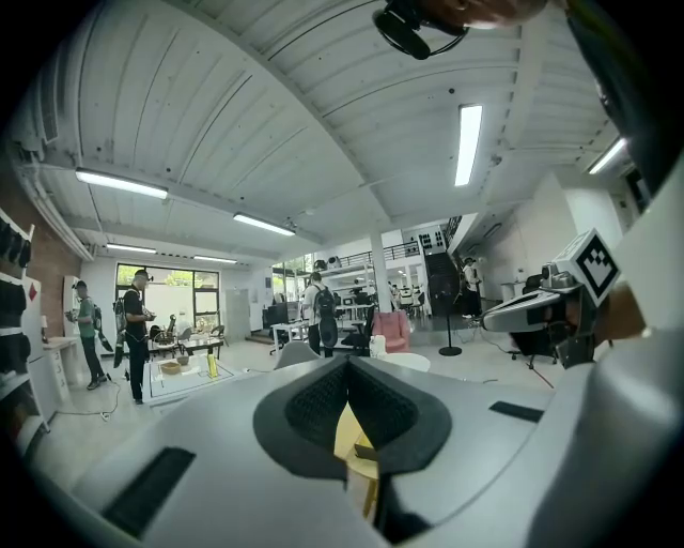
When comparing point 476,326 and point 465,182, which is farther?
point 476,326

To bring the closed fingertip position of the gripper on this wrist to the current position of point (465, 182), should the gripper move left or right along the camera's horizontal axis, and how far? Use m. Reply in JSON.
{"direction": "right", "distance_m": 1.505}

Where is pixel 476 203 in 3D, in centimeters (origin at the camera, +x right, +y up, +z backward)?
(266.0, 145.9, -261.2)

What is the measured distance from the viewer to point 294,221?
10.428 feet

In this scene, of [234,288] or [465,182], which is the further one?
[234,288]

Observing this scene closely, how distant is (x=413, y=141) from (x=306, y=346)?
261.2 centimetres

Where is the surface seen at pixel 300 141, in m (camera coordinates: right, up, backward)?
(-0.483, 1.448, -1.428)

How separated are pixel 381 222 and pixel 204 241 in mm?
4249

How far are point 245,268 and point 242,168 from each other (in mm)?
4227

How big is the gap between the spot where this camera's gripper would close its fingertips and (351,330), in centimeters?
286.9

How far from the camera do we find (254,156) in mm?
1495

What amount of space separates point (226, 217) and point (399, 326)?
3810 millimetres

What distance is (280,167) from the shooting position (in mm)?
1753

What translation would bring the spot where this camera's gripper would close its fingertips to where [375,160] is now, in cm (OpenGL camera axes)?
(37.7, 152.8, -168.5)

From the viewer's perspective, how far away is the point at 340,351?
3375mm

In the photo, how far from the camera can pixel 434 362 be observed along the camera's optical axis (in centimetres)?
222.9

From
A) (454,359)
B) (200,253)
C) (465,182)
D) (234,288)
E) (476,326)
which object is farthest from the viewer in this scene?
(234,288)

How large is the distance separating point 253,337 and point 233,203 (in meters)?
4.344

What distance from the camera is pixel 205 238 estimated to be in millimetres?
3067

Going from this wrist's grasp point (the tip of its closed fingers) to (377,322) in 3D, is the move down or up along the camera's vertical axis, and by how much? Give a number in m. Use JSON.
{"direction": "down", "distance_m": 0.816}

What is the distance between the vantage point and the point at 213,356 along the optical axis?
748 mm

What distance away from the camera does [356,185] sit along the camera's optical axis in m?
2.303

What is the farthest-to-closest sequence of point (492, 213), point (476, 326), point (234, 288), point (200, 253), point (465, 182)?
point (234, 288), point (200, 253), point (492, 213), point (476, 326), point (465, 182)

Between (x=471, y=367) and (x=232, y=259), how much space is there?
5.907 metres

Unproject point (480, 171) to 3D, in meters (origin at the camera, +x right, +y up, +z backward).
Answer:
(2.126, 1.635, -1.845)

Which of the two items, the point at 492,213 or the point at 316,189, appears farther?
the point at 492,213

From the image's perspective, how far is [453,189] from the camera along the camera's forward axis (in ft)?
7.887
